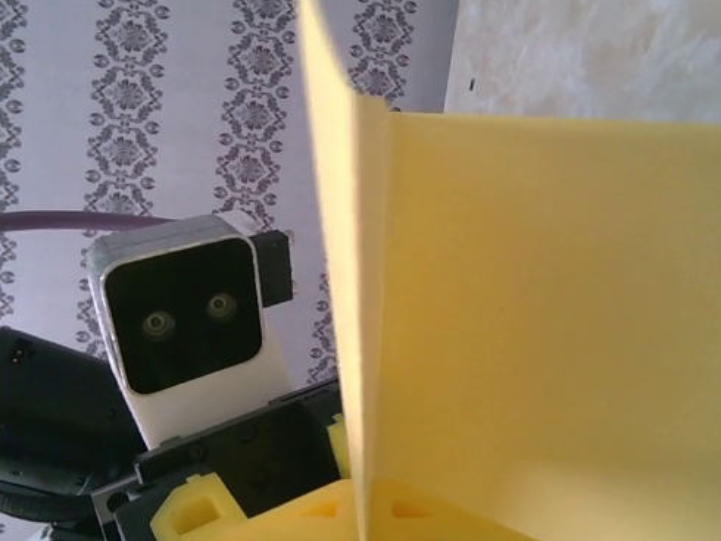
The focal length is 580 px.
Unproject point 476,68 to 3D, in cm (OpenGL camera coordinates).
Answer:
(11.2, 19.5, -56.3)

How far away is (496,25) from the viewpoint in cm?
53.0

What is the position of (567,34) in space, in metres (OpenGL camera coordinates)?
(0.146, 0.167, -0.412)

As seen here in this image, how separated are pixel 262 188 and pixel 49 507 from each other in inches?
19.04

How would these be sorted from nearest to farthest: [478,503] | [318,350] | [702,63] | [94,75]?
[478,503]
[702,63]
[94,75]
[318,350]

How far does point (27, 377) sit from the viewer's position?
0.204 m

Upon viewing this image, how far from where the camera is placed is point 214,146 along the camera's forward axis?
634 mm

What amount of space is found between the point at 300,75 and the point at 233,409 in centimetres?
53.5

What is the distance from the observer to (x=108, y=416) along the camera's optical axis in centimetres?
21.3

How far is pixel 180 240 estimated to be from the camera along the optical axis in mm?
150

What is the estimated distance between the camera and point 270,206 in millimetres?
658

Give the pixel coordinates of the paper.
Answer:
(601, 299)

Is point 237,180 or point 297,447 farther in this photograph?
point 237,180

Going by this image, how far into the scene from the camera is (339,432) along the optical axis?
0.521 ft

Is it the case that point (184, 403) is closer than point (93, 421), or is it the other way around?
point (184, 403)

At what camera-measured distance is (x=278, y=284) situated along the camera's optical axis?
162mm

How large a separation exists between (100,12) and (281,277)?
1.817 ft

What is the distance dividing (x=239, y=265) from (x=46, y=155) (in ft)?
1.791
